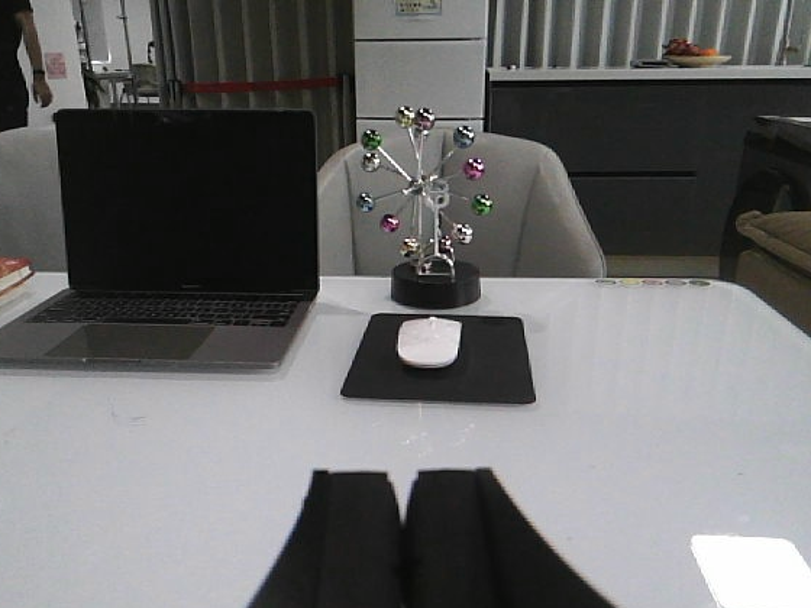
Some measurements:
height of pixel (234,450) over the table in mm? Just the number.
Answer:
0
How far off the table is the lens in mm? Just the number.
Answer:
270
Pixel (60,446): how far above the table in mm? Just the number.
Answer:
0
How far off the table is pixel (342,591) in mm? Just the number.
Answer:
209
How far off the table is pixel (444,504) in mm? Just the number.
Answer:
206
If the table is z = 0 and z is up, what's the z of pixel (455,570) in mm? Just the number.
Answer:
207
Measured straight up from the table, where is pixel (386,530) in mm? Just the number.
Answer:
208
